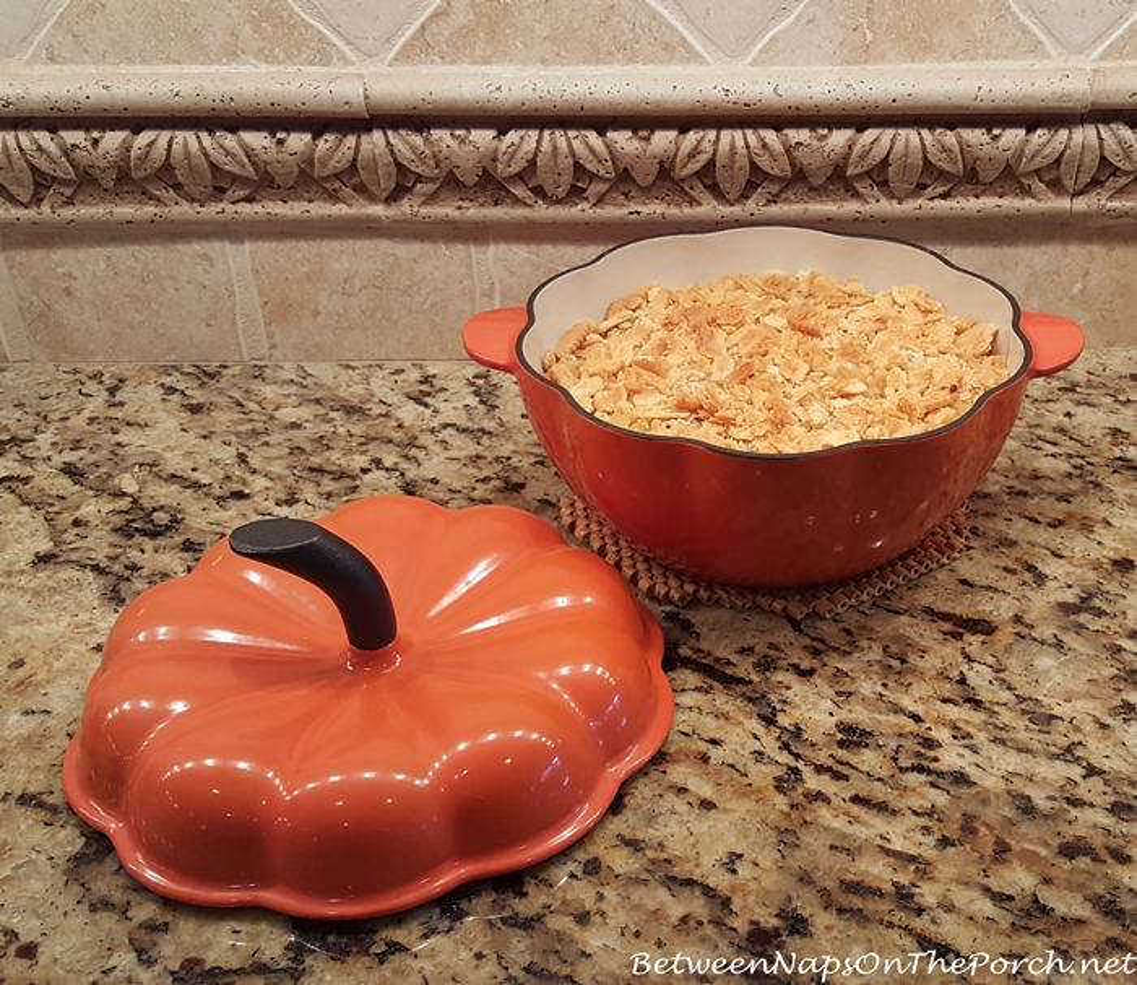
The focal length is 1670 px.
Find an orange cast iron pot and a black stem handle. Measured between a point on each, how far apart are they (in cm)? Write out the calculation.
Orange cast iron pot: at (770, 490), depth ~ 76.4 cm
Black stem handle: at (325, 574), depth ~ 70.6 cm
Offset in the image plane ~ 19.8 cm
Depth offset = 76.4 - 70.6 = 5.8 cm
Straight-line distance = sqrt(offset in the image plane**2 + depth offset**2) = sqrt(19.8**2 + 5.8**2) = 20.6 cm
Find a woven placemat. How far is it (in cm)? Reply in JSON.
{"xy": [762, 597], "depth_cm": 84.9}
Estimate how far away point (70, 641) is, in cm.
83.8
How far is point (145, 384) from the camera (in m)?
1.09
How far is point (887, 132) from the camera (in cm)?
99.1
